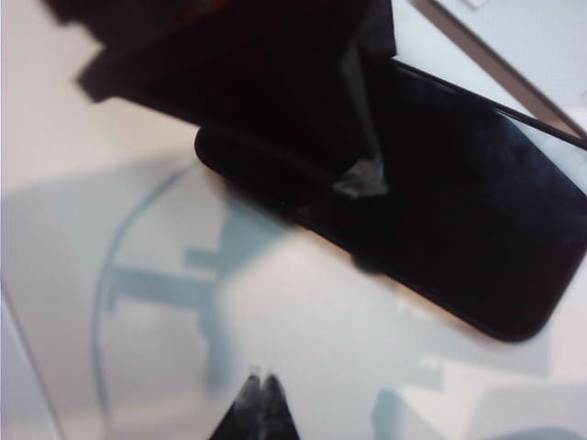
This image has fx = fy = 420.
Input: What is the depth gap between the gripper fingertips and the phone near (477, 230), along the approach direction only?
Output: About 7.5 cm.
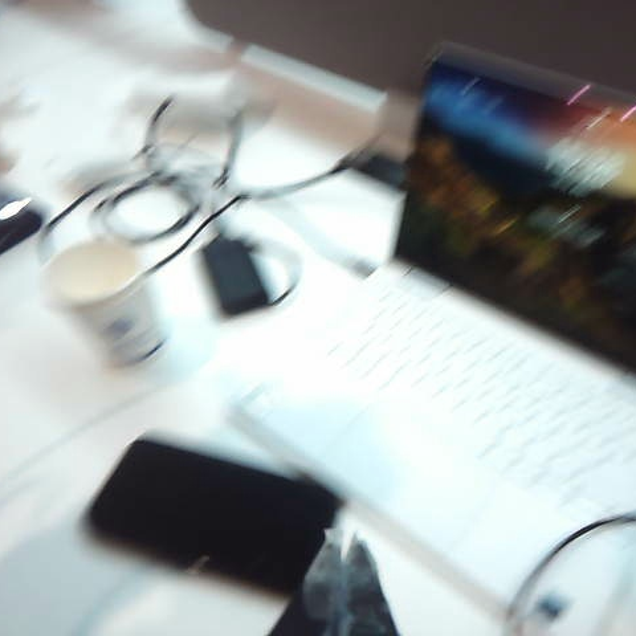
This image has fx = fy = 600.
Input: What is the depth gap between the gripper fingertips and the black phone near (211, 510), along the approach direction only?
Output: About 21.8 cm.
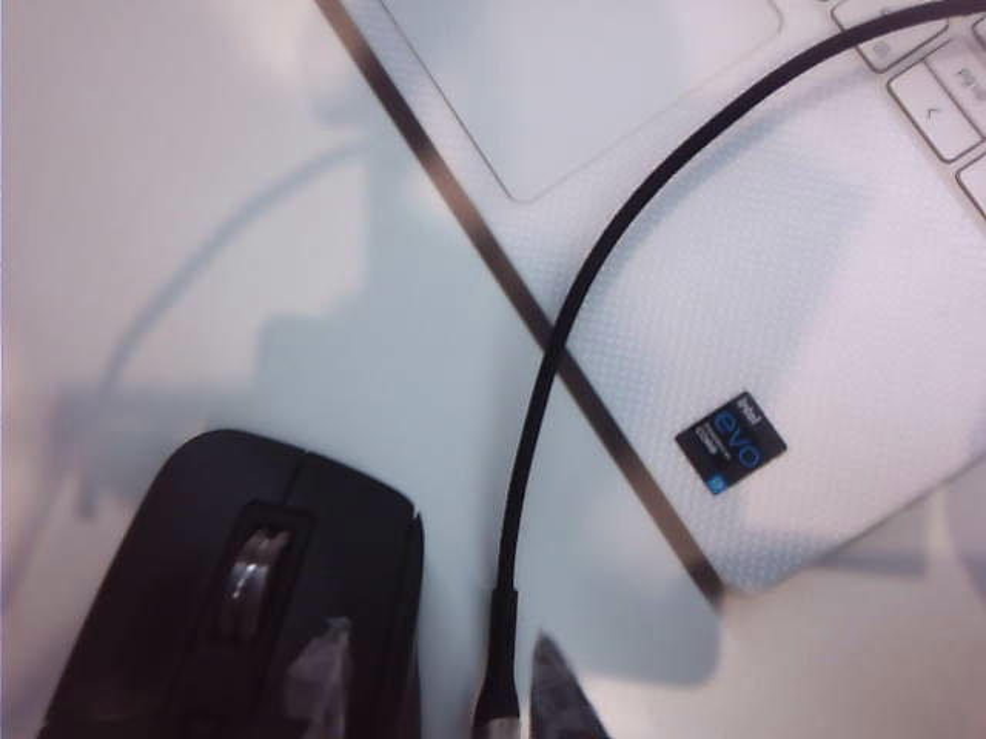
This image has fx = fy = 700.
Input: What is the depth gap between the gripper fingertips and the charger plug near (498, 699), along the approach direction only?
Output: About 2.2 cm.
